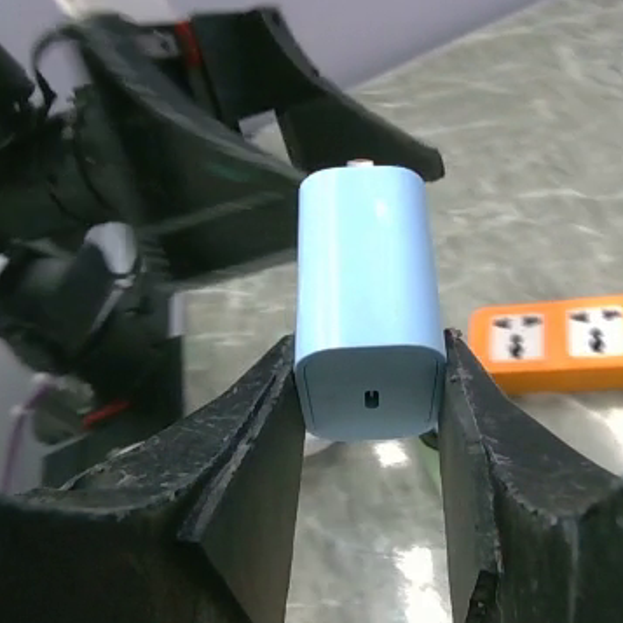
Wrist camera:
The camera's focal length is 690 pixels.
Q: Determine whether the plug is narrower than 0.036 m. Write 1 for yes and 0 for no.
A: 1
Q: Give me the range from the camera to the plug. Round it. Tell me briefly.
A: Roughly 0.13 m from the viewpoint.
Q: Check the length of the plug. Round it. Tell me briefly.
A: close to 0.06 m
